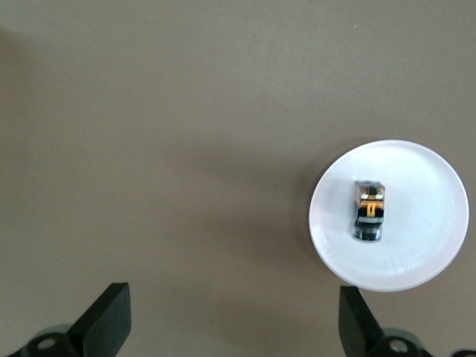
To line the gripper up with the white plate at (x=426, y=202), it needs to move 22 centimeters right.
